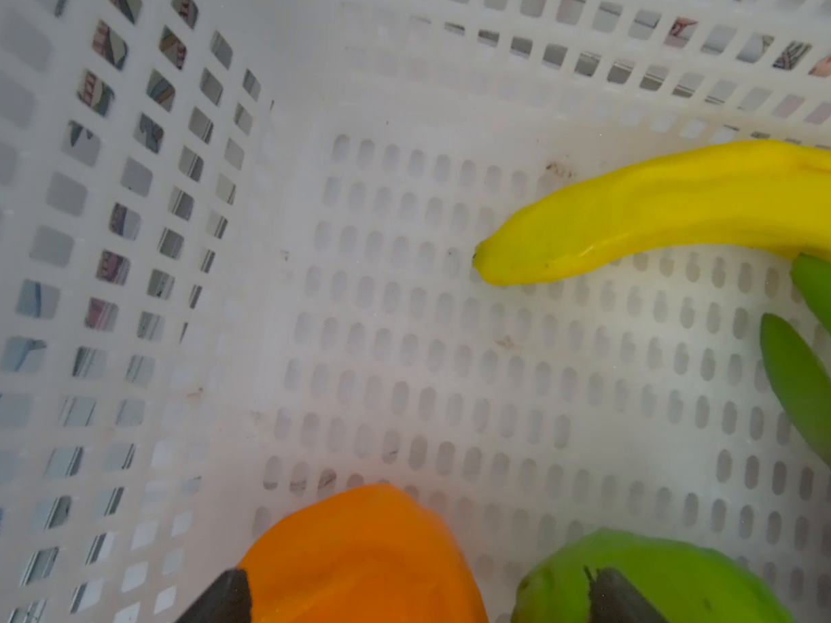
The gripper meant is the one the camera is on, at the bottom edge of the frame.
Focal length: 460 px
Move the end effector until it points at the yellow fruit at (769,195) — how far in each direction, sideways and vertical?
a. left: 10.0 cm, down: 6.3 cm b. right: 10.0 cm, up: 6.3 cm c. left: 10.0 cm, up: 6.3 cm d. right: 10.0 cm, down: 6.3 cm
b
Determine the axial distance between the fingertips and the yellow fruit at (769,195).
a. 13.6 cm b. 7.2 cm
b
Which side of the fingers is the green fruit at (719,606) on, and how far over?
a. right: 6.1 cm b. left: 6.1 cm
a
